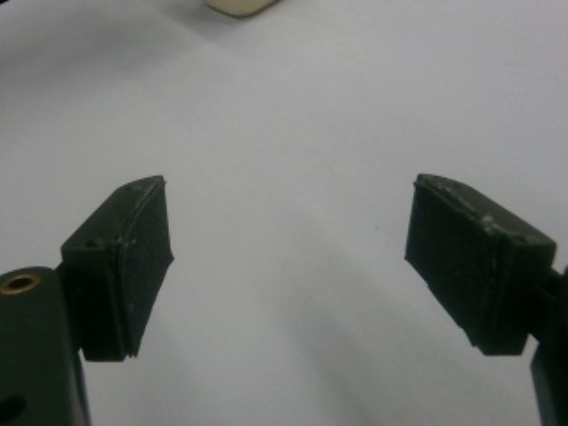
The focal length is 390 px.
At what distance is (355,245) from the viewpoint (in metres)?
0.182

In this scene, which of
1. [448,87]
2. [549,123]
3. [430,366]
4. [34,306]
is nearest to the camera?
[34,306]

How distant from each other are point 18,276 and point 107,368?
0.117 meters

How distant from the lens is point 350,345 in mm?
156

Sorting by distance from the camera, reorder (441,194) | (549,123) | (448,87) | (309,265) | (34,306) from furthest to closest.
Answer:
(448,87) → (549,123) → (309,265) → (441,194) → (34,306)

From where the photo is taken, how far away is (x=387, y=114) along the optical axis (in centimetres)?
23.1

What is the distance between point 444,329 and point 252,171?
126 mm

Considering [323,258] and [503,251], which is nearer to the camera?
[503,251]

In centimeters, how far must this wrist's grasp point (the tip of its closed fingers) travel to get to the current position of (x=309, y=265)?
7.0

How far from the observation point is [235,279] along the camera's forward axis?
0.596 feet

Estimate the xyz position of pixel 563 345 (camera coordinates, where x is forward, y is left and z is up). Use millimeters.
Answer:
(68, -48, -23)

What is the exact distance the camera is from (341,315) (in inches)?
6.45

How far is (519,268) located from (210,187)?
6.73 inches

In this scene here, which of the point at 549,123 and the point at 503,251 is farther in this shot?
the point at 549,123

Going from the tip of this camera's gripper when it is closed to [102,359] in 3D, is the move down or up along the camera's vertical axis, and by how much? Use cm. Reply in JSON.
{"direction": "down", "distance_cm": 2.3}

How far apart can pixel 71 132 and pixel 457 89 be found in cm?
26.2

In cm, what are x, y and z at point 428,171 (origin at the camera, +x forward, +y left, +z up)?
(20.1, -7.4, 2.1)

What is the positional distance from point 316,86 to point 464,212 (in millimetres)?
193

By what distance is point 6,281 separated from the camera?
6.7 cm

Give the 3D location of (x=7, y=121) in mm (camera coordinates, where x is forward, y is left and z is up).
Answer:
(298, 224, 74)

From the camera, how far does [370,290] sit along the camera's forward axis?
0.552ft

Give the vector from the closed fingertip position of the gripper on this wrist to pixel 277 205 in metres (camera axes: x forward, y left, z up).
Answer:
(0.091, 0.006, 0.011)

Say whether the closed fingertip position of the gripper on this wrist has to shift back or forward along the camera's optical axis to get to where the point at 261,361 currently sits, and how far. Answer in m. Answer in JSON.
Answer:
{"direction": "forward", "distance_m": 0.044}

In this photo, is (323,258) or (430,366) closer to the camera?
(430,366)

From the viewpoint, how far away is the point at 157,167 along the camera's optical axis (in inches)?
9.33

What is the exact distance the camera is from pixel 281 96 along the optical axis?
25.7 cm

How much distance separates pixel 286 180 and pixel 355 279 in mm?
69
